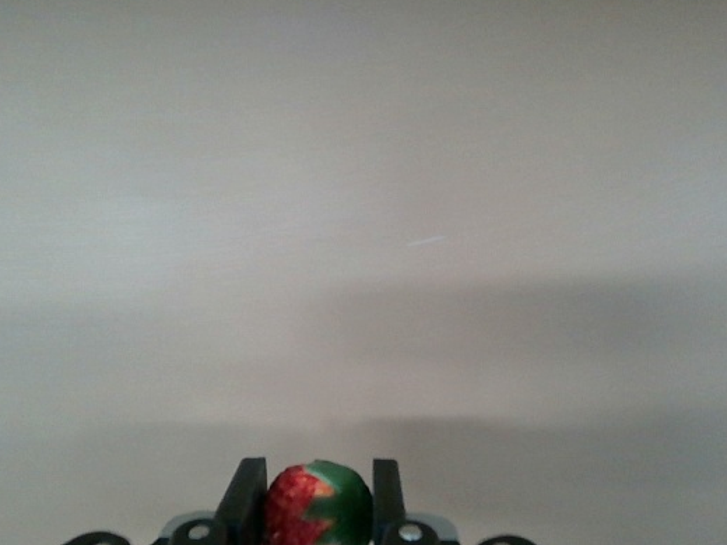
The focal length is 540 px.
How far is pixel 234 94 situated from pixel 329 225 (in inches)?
2.64

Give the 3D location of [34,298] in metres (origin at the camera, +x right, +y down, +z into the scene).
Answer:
(-0.144, 0.011, 0.233)

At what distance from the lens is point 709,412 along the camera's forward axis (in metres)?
0.218

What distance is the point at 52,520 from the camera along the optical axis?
0.235m

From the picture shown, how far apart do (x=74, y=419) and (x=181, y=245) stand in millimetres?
92

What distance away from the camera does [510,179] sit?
0.220 metres

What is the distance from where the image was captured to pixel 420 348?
8.82 inches

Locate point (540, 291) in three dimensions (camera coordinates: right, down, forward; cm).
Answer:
(7.2, 0.8, 22.1)

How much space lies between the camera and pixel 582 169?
0.219m

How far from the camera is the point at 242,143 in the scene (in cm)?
22.6

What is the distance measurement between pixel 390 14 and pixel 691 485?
0.750 feet

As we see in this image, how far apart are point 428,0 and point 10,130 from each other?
0.184 m

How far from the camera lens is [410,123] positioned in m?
0.222

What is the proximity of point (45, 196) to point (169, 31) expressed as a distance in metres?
0.088

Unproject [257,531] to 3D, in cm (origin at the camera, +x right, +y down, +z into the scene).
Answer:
(-2.8, 6.9, 14.1)

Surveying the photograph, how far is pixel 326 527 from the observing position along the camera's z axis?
0.136m

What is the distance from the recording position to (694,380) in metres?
0.218

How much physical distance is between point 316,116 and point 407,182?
0.046 metres
